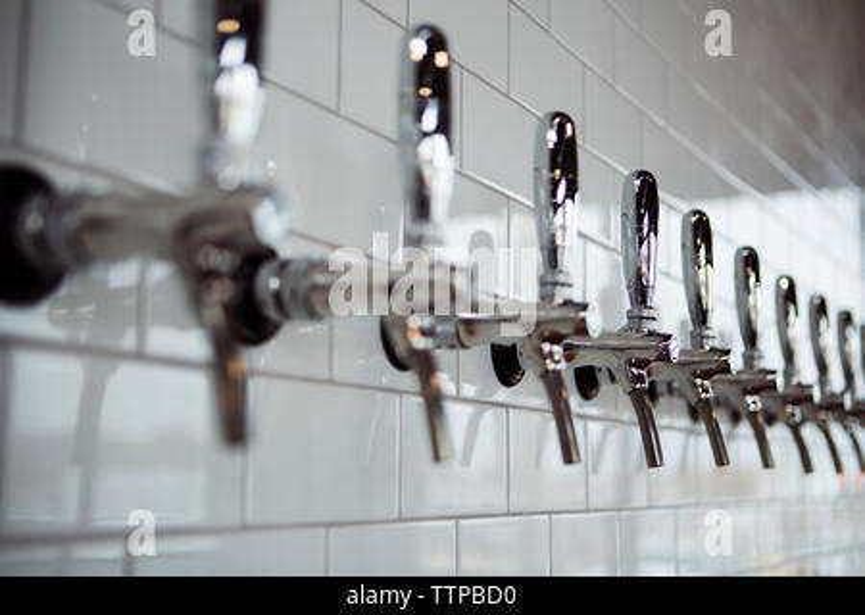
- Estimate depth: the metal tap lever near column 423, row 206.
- 826 millimeters
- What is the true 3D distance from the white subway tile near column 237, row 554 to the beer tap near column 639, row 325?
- 328 millimeters
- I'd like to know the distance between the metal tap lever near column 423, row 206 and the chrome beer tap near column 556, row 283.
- 145 millimeters
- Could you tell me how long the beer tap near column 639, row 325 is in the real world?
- 181 millimeters
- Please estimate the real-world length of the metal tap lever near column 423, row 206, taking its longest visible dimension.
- 213 millimeters
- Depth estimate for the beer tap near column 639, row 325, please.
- 1057 millimeters
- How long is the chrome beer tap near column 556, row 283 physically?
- 194 millimeters
